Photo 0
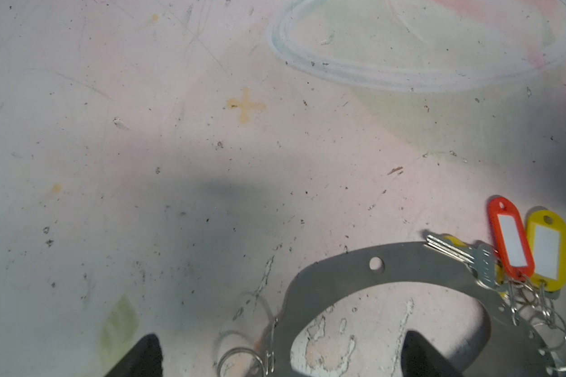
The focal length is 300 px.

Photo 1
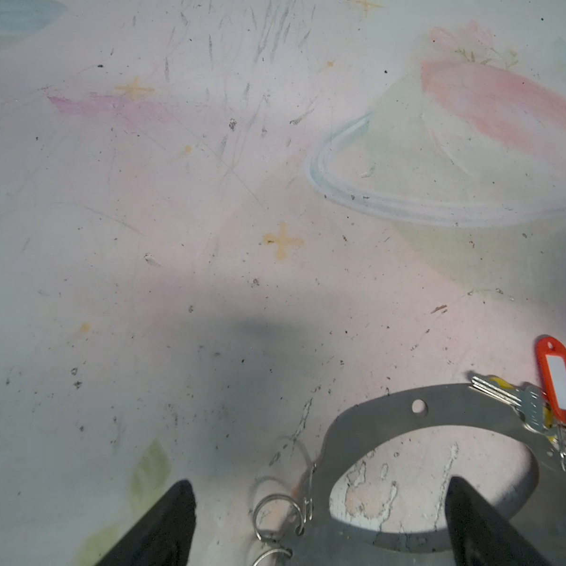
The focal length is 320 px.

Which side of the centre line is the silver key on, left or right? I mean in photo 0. right
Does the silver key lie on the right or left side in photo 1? right
